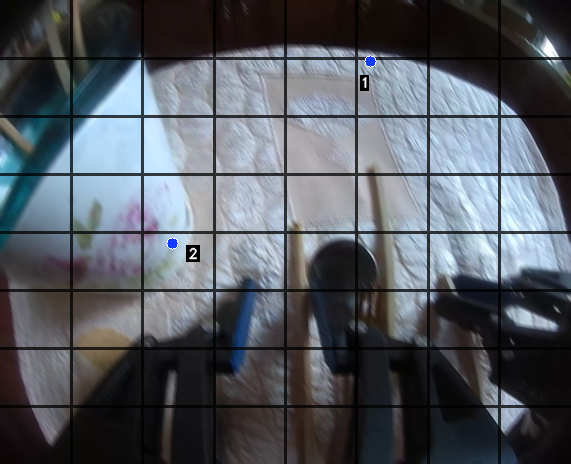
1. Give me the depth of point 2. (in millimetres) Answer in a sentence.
It's 109 mm away.
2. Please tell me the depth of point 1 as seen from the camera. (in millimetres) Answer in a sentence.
I'd estimate 153 mm.
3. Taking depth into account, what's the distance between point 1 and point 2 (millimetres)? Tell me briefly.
Roughly 231 mm in a straight line.
